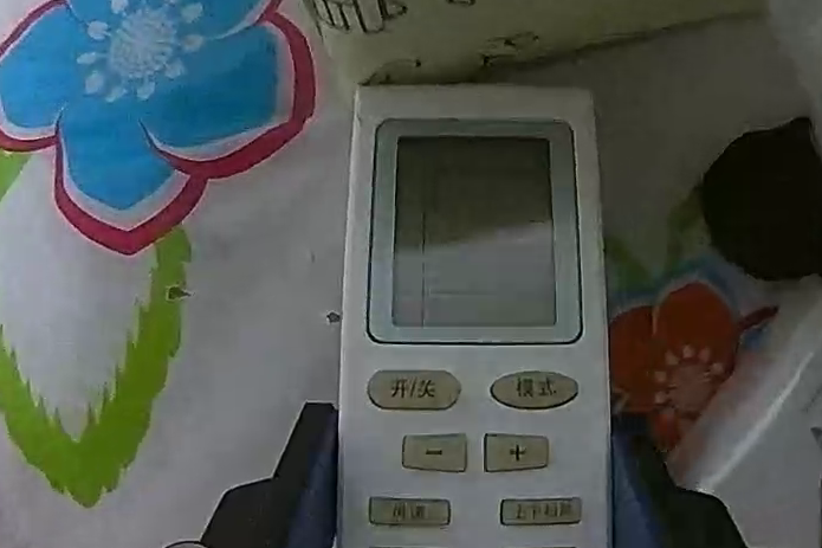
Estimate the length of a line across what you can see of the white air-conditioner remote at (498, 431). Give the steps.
Actual span ~ 4.0 cm
Edge pixels: (340, 433), (610, 431)
Span in the image = sqrt((610 - 340)**2 + (433 - 431)**2) = 270 px
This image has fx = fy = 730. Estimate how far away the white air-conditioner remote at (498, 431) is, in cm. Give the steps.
Depth = focal length * actual span / span in the image = 730 * 4.0 / 270 = 10.8 cm
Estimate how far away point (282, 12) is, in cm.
15.1
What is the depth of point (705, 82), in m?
0.15
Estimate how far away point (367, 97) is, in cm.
12.7
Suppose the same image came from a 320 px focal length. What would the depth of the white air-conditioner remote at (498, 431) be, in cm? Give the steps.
Depth = focal length * actual span / span in the image = 320 * 4.0 / 270 = 4.7 cm
